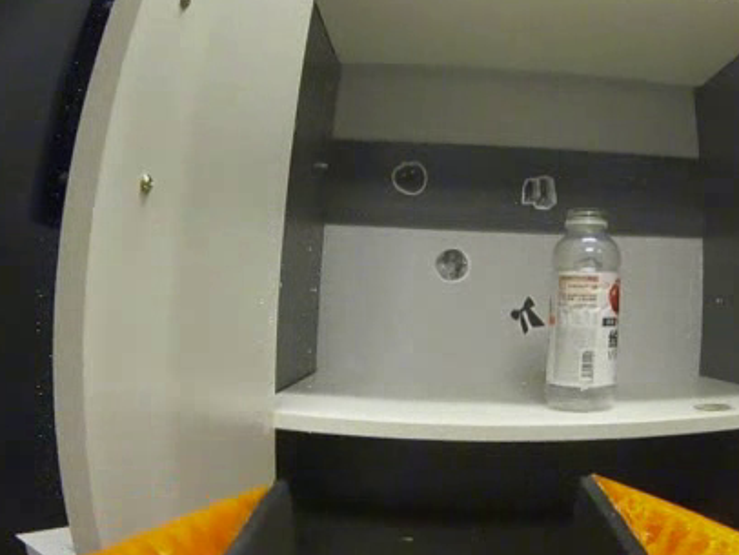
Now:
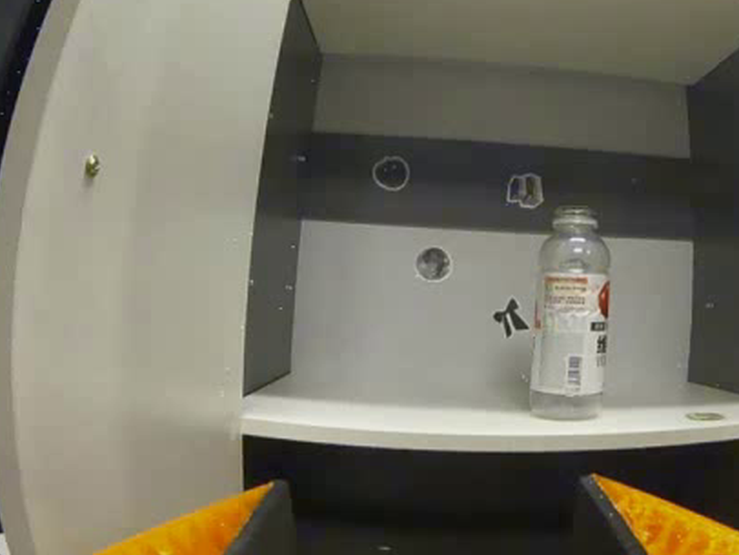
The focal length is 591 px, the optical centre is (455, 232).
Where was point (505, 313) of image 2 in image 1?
[521, 311]
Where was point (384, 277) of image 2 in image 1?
[406, 278]
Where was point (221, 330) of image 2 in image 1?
[255, 331]
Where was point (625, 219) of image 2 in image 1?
[635, 219]
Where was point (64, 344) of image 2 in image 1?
[126, 343]
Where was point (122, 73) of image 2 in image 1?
[169, 98]
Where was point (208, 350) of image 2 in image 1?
[245, 350]
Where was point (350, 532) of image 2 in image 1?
[375, 524]
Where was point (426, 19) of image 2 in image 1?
[440, 29]
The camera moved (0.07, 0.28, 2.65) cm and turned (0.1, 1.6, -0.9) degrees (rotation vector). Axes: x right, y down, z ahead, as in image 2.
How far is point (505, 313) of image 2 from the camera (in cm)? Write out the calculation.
In image 1: (521, 311)
Lens distortion: too large to triangulate
Estimated depth ≈ 66.6 cm
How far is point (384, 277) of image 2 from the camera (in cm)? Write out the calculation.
In image 1: (406, 278)
Lens distortion: small
Corrected for the turn = (406, 278) rotated by (-0.1, -1.6, 0.9) degrees = (389, 278)
Parallax in x = 389 - 384 = 5 px, too small to triangulate
Estimated depth ≈ 65.3 cm
